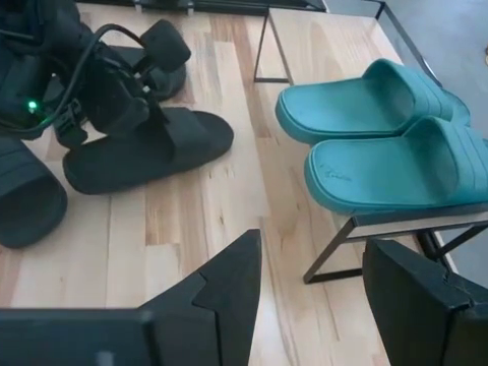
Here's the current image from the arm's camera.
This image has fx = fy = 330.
- sideways offset of the black slide at x=9, y=192 from fingertips: 327 millimetres left
- the teal slide at x=436, y=167 left-right offset: 158 millimetres right
